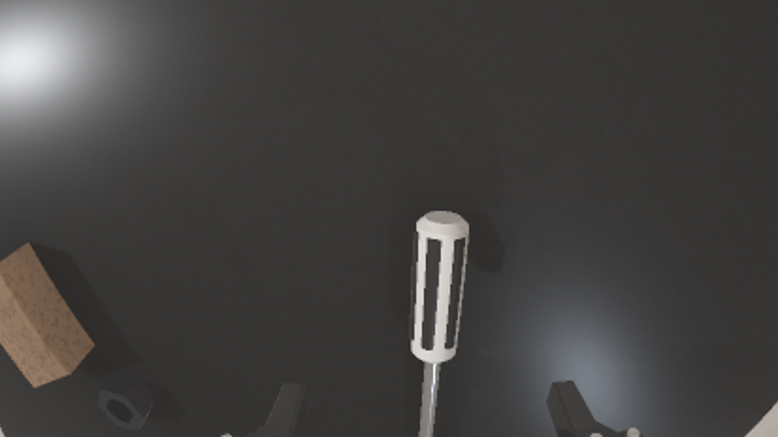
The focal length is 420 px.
For pointing at the box at (x=31, y=319), the required shift in the wrist image is up.
Relative to the end effector, the box at (x=31, y=319) falls on the left.
The end-effector-frame vertical offset from the gripper line to the screwdriver at (x=436, y=304) comes out to 3.0cm up.
